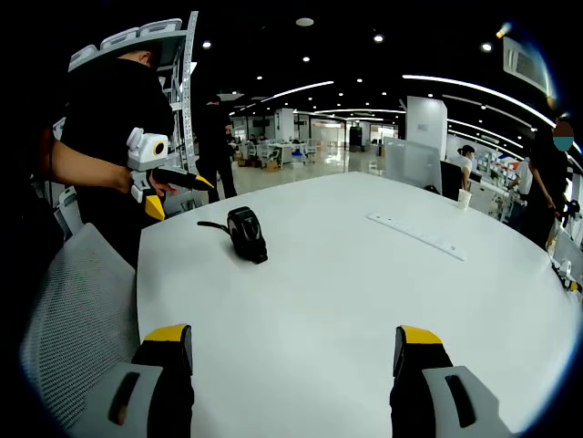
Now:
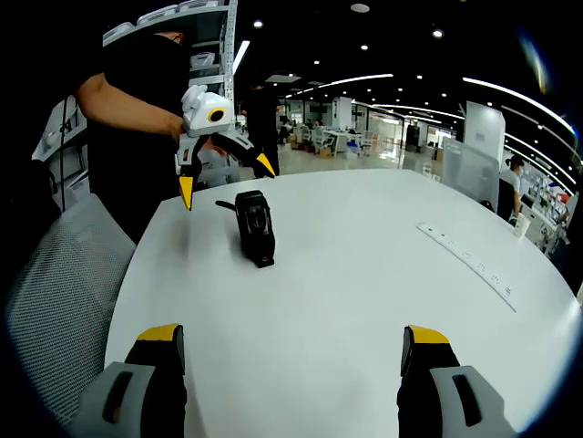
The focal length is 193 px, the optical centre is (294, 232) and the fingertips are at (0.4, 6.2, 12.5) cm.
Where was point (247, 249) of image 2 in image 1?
[243, 252]
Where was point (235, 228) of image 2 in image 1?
[226, 239]
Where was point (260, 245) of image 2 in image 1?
[254, 248]
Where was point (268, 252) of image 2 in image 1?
[262, 251]
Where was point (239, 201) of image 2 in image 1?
[232, 216]
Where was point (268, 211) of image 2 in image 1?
[257, 220]
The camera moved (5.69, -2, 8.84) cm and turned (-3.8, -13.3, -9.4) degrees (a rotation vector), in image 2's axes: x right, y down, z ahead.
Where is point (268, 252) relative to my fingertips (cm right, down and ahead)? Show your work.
In image 1: (262, 251)
Lens distortion: small
With the camera's turn undone = (262, 251) rotated by (3.8, 13.3, 9.4) degrees = (305, 236)
Parallax in x = 305 − 268 = 37 px
Pixels from centre = 305 − 294 = 11 px
Depth = (focal length × move right − pixels from centre × move ahead) ÷ parallax = (193 × 5.69 − 11 × 8.84) ÷ 37 = (1098.17 − 97.24) ÷ 37 = 1000.93 ÷ 37 = 27.1 cm
Right of the camera = (x − centre x) × depth ÷ focal length = (268 − 294) × 27.1 ÷ 193 = -3.7 cm
Down from the camera = (y − centre y) × depth ÷ focal length = (252 − 232) × 27.1 ÷ 193 = 2.8 cm
From the fingertips = (right, down, depth) − fingertips = (-3.7, 2.8, 27.1) − (0.4, 6.2, 12.5) = (-4.1, -3.4, 14.6) cm
Between the fingers? no
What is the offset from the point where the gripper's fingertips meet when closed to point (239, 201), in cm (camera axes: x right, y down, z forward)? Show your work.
In image 1: (232, 216)
Lens distortion: small
With the camera's turn undone = (232, 216) rotated by (3.8, 13.3, 9.4) degrees = (283, 198)
Parallax in x = 283 − 239 = 44 px
Pixels from centre = 283 − 294 = -11 px
Depth = (focal length × move right − pixels from centre × move ahead) ÷ parallax = (193 × 5.69 − (-11) × 8.84) ÷ 44 = (1098.17 − (-97.24)) ÷ 44 = 1195.41 ÷ 44 = 27.2 cm
Right of the camera ≈ -8.1 cm
Down from the camera ≈ -4.6 cm
From the fingertips = (right, down, depth) − fingertips = (-8.1, -4.6, 27.2) − (0.4, 6.2, 12.5) = (-8.5, -10.8, 14.7) cm
Between the fingers? no
